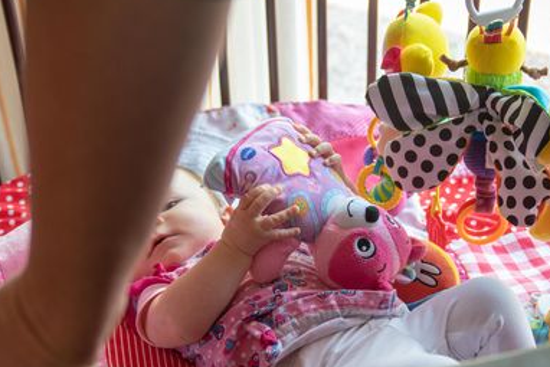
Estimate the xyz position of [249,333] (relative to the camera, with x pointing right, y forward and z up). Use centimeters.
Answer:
(-3, 108, -18)

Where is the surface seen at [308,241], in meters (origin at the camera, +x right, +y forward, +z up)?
(0.04, 1.18, -0.08)

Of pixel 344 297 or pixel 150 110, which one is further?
pixel 344 297

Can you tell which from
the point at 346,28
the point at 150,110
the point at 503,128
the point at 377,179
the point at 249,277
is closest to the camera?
the point at 150,110

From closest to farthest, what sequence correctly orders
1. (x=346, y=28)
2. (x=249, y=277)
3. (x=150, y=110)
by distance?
(x=150, y=110) → (x=249, y=277) → (x=346, y=28)

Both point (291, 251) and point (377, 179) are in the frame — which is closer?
point (291, 251)

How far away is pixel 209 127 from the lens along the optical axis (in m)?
1.57

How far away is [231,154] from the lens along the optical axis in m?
1.25

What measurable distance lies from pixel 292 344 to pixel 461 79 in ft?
1.19

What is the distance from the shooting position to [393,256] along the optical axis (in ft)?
3.75

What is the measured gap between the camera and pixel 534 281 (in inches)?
51.3

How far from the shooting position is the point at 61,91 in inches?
16.2

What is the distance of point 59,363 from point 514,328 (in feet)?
2.36

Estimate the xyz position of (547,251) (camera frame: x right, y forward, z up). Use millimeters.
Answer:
(412, 1368, -102)

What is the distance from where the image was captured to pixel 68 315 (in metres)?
0.46

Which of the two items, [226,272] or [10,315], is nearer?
[10,315]

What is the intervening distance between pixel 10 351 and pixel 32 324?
0.06 ft

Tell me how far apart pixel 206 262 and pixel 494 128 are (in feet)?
1.25

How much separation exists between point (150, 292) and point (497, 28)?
1.80 ft

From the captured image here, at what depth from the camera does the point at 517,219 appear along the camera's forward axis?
101cm

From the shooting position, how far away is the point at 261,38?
1.77 metres

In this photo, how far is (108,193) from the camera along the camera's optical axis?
1.39ft

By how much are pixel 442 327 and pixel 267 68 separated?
2.80ft
